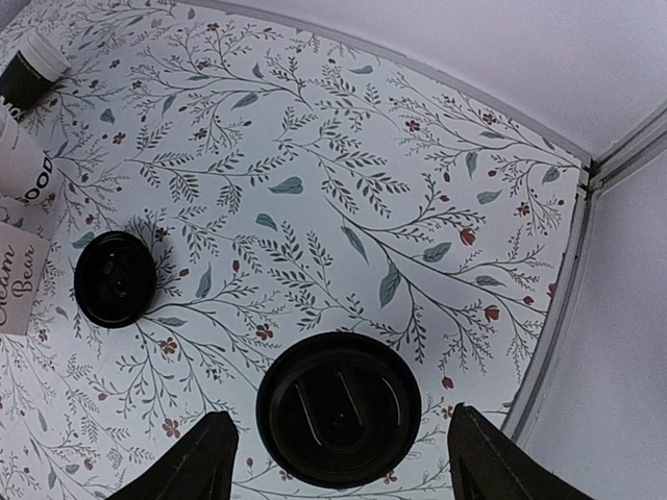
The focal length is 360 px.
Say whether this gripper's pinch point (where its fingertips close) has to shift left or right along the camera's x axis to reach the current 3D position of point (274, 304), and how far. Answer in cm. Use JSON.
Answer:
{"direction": "left", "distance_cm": 5.3}

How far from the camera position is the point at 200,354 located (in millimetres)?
284

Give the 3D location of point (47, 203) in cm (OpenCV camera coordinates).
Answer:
(-34.0, -5.2, 32.3)

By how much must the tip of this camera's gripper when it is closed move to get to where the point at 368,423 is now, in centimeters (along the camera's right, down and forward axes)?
(1.5, 3.5, 6.7)

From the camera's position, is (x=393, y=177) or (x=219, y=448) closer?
(x=219, y=448)

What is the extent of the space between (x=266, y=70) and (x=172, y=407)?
36.4 cm

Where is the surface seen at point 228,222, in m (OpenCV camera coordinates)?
(-0.098, -0.023, 0.317)

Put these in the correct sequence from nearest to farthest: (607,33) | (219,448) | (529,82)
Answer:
(219,448)
(607,33)
(529,82)

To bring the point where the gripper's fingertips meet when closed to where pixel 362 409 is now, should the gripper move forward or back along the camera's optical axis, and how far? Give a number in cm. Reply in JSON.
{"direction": "forward", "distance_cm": 7.0}

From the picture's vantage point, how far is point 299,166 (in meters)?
0.332

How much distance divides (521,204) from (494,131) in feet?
0.287

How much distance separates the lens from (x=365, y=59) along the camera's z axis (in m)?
0.372

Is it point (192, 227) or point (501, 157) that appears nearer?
point (192, 227)

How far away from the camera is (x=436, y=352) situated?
28.7cm

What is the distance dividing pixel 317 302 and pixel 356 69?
26.1 centimetres

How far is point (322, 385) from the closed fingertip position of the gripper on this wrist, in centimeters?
7.6

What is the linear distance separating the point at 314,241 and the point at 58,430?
0.336 metres

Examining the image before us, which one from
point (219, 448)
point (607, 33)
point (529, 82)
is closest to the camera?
point (219, 448)

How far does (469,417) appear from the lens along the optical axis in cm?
8.6

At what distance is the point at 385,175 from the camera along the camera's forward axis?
33.1 cm

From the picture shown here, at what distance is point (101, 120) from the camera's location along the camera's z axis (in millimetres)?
352

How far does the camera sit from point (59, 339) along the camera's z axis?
28.2 cm

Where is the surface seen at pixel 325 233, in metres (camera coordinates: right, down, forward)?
(-0.008, -0.012, 0.315)

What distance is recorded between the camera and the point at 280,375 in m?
0.172

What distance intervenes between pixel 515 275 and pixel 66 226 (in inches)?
18.50

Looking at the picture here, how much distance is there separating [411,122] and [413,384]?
270 mm

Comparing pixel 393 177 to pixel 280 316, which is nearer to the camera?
pixel 280 316
